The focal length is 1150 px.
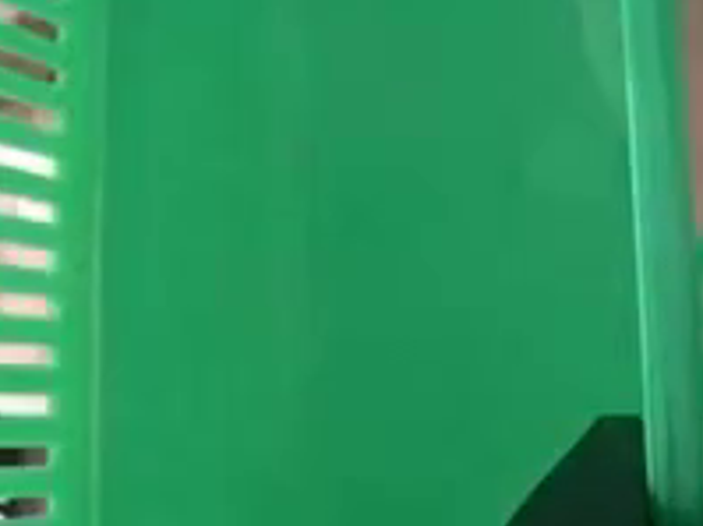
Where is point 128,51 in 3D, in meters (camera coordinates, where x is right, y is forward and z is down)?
(-0.036, 0.200, -0.035)

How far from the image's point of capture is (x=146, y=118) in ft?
0.644

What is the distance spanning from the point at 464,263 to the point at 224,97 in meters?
0.050

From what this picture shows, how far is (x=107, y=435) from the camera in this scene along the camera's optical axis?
0.188 meters

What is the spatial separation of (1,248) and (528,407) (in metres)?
0.083

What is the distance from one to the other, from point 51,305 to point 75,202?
1.7 cm

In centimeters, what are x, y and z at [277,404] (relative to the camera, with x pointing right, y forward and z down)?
(-1.0, 17.7, 2.1)

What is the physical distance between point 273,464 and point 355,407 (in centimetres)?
1.5

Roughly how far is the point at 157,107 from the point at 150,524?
0.219ft

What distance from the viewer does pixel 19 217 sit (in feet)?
0.613

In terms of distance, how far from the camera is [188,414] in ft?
0.601

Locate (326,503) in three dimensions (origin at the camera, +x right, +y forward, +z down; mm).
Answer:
(-3, 171, 35)

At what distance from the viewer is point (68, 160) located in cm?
19.5

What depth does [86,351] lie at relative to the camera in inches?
7.52

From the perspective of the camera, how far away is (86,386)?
190mm

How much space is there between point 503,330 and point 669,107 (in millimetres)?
78

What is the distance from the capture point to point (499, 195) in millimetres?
168

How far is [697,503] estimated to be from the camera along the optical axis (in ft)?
0.275
